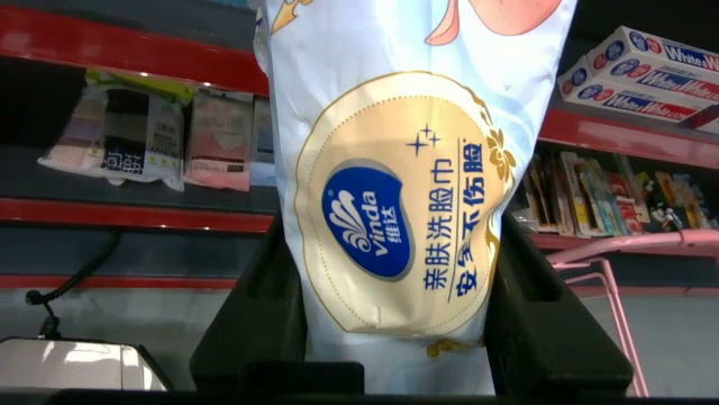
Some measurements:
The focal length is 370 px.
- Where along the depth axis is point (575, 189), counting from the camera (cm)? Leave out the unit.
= 96.0
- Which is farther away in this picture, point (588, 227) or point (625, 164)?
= point (625, 164)
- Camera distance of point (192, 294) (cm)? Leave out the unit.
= 102.6
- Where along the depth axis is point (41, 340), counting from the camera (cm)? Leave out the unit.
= 76.1
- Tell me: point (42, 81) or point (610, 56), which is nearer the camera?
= point (610, 56)
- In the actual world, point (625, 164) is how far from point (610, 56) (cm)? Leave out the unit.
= 87.4
